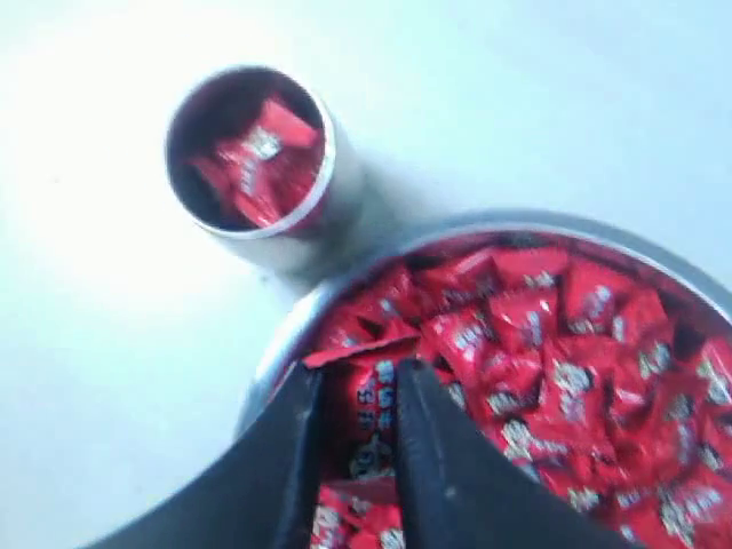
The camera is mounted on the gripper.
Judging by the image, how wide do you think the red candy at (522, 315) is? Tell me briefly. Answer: The span of the red candy at (522, 315) from edge to edge is 2.6 centimeters.
